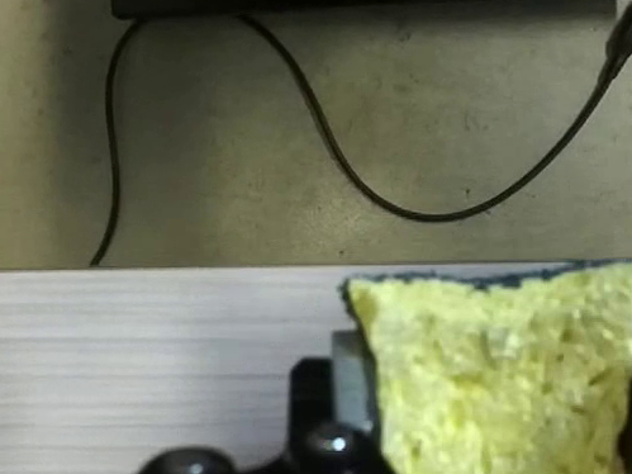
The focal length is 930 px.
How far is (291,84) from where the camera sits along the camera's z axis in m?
1.131

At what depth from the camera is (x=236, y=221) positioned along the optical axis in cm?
113.6

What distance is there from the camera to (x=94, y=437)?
0.683ft

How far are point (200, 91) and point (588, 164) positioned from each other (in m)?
0.471

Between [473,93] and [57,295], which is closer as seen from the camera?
[57,295]

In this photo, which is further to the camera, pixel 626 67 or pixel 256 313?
pixel 626 67

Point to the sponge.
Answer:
[509, 465]

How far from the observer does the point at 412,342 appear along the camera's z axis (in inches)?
6.05

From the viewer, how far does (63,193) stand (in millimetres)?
1148

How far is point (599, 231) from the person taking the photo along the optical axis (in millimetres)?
1103

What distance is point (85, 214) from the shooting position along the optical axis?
45.12 inches

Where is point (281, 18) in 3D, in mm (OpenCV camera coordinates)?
(-41, -262, 1133)

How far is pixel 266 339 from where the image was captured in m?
0.205

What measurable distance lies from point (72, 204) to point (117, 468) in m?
0.978

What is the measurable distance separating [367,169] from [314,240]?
0.107 meters

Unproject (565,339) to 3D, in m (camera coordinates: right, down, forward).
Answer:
(0.042, 0.017, 0.154)

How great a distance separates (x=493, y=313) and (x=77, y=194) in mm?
1045

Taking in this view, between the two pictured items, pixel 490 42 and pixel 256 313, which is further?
pixel 490 42
